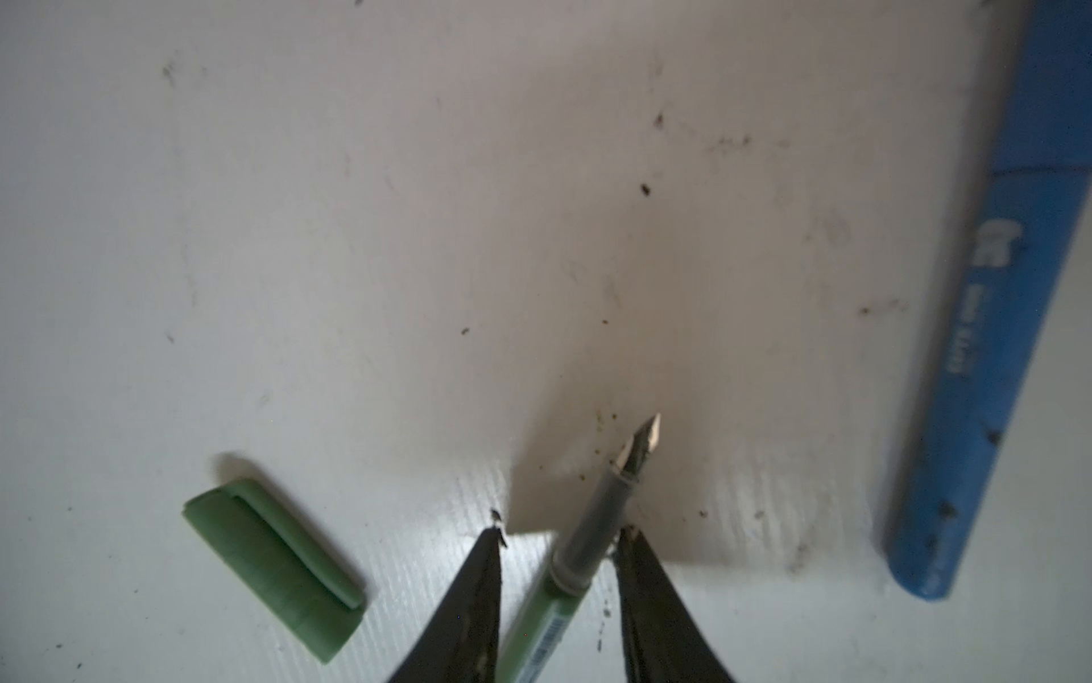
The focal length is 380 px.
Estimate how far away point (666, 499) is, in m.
0.096
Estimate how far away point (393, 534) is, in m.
0.110
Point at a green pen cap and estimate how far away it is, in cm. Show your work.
Location: (259, 539)
Opposite edges: (211, 490), (351, 634)
Apparent size = √((351 − 211)² + (634 − 490)²) = 201 px
Real size ≈ 5.4 cm
Distance = focal length × real size / apparent size = 380 × 5.4 / 201 = 10.2 cm
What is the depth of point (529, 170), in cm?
8.7
